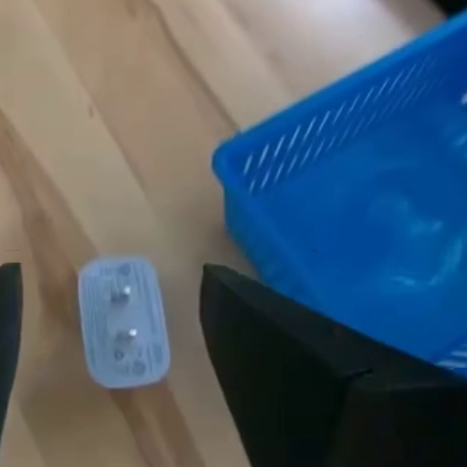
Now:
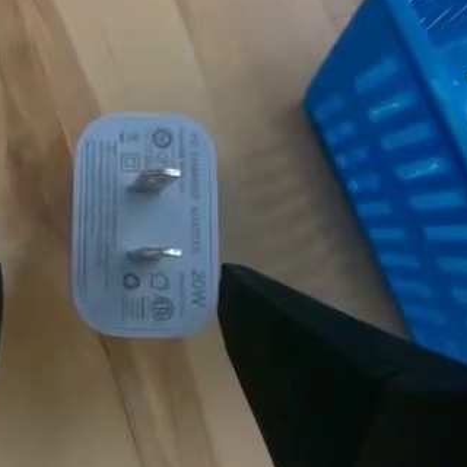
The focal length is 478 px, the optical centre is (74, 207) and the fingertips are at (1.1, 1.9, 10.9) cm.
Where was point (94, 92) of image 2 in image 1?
[89, 238]
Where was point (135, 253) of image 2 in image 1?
[120, 336]
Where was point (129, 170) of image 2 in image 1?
[108, 290]
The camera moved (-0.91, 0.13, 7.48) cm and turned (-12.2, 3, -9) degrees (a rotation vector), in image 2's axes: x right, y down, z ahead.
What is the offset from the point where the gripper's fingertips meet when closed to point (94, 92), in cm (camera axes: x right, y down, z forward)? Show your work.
Match in image 1: (89, 238)
Lens distortion: small
Without the rotation = (89, 238) rotated by (12.2, -3, 9) degrees = (67, 136)
Parallax in y = 136 - 92 = 44 px
Pixels from centre = 136 - 207 = -71 px
Depth = (focal length * move down - pixels from centre * move ahead) / parallax = (478 * 0.13 - (-71) * 7.48) / 44 = (62.14 - (-531.08)) / 44 = 593.22 / 44 = 13.5 cm
Right of the camera = (x - centre x) * depth / focal length = (94 - 74) * 13.5 / 478 = 0.6 cm
Down from the camera = (y - centre y) * depth / focal length = (92 - 207) * 13.5 / 478 = -3.2 cm
From the fingertips = (right, down, depth) - fingertips = (0.6, -3.2, 13.5) - (1.1, 1.9, 10.9) = (-0.5, -5.1, 2.6) cm
Between the fingers? no
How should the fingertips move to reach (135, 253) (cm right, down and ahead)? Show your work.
Match in image 1: (120, 336)
Lens distortion: small
Without the rotation = (120, 336) rotated by (12.2, -3, 9) degrees = (82, 235)
Parallax in x = 82 - 135 = -53 px
Pixels from centre = 82 - 74 = 8 px
Depth = (focal length * move right - pixels from centre * move ahead) / parallax = (478 * (-0.91) - 8 * 7.48) / (-53) = (-434.98 - 59.84) / (-53) = -494.82 / (-53) = 9.3 cm
Right of the camera = (x - centre x) * depth / focal length = (135 - 74) * 9.3 / 478 = 1.2 cm
Down from the camera = (y - centre y) * depth / focal length = (253 - 207) * 9.3 / 478 = 0.9 cm
From the fingertips = (right, down, depth) - fingertips = (1.2, 0.9, 9.3) - (1.1, 1.9, 10.9) = (0.1, -1.0, -1.6) cm
Between the fingers? maybe
